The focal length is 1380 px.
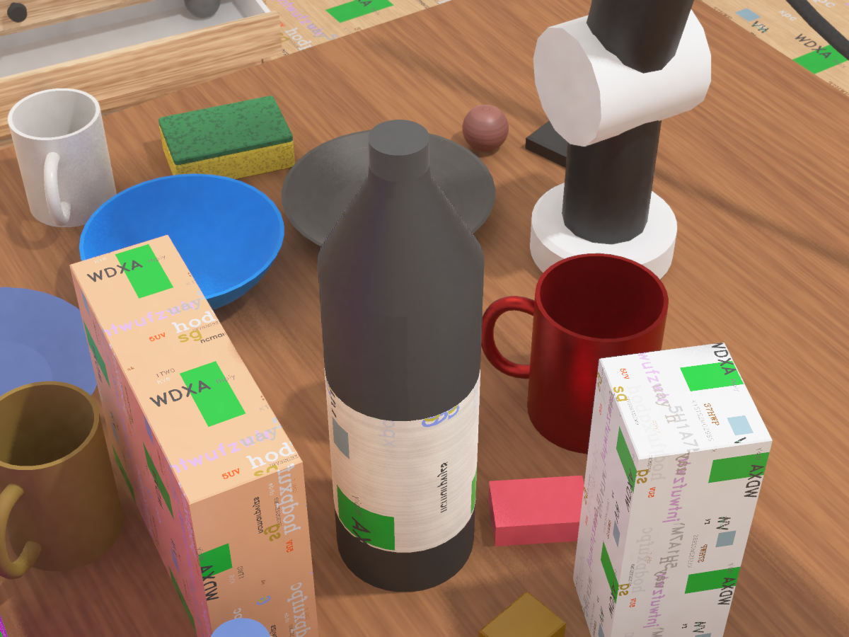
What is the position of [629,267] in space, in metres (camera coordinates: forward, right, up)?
(0.923, 0.137, 0.034)

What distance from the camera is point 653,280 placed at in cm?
91.0

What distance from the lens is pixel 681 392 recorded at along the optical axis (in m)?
0.709

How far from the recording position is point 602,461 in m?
0.749

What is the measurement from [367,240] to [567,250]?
37.5 cm

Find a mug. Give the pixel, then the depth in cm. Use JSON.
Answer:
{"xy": [571, 357], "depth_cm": 88.1}

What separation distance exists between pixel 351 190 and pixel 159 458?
458 millimetres

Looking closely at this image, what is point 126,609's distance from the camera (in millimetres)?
844

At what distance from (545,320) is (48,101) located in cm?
47.6

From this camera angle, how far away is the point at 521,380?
3.240ft

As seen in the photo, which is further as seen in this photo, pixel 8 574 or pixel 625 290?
pixel 625 290

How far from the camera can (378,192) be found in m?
0.682

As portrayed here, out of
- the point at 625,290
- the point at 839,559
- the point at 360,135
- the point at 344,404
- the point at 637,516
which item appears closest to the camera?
the point at 637,516

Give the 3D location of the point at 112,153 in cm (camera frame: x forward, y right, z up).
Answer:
(118.9, -26.9, 14.2)

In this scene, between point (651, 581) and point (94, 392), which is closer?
point (651, 581)

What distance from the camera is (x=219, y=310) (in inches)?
41.03

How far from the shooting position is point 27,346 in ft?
3.307

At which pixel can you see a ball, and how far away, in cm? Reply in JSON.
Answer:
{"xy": [485, 127], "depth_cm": 116.1}

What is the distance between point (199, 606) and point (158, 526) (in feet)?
0.244
